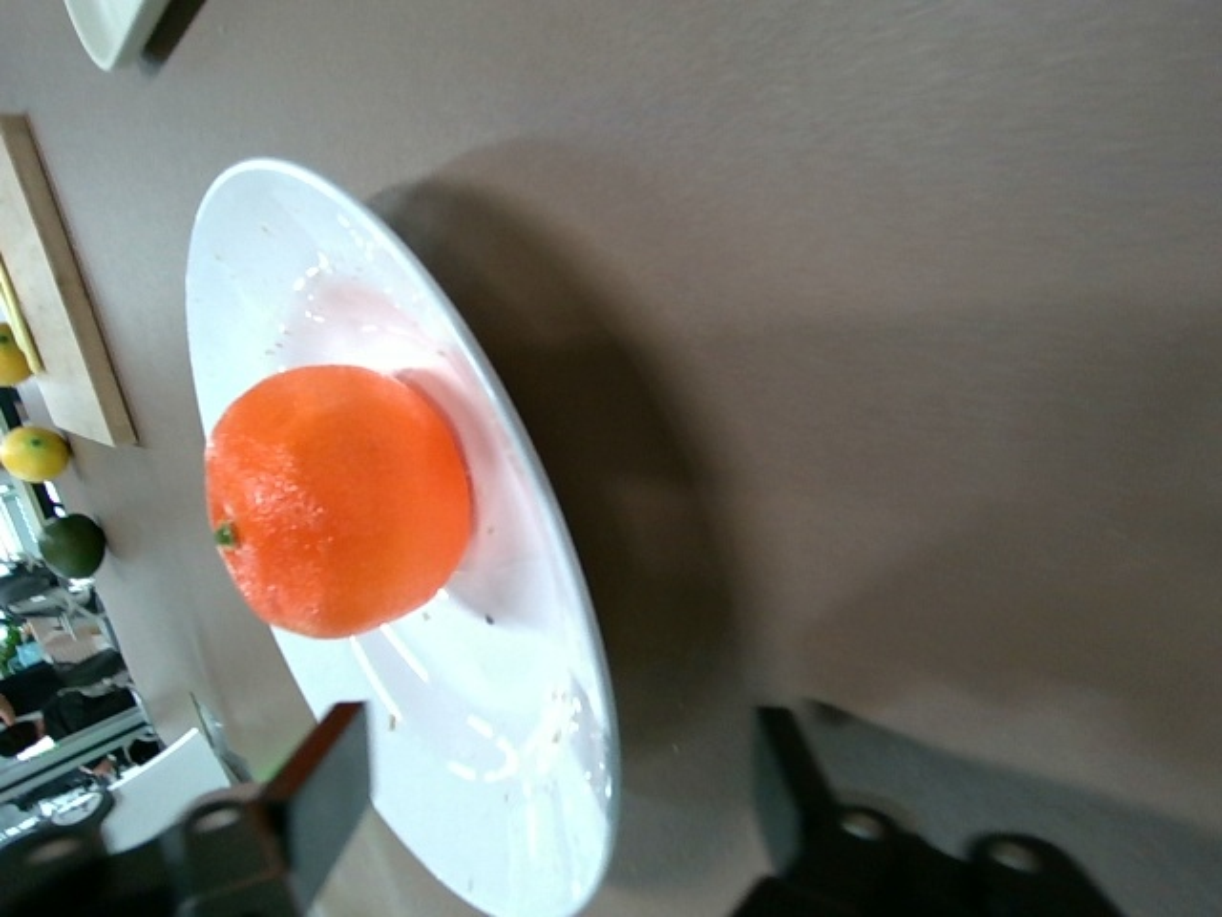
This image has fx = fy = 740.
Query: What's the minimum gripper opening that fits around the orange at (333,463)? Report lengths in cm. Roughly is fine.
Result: A gripper closing on the orange at (333,463) needs an opening of about 6 cm.
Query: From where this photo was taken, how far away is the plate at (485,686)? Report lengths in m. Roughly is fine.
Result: Measured from the camera, the plate at (485,686) is 0.23 m away.
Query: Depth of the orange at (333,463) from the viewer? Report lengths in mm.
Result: The orange at (333,463) is at a depth of 175 mm.
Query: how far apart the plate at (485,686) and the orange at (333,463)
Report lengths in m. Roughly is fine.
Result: The plate at (485,686) and the orange at (333,463) sit about 0.09 m from each other.
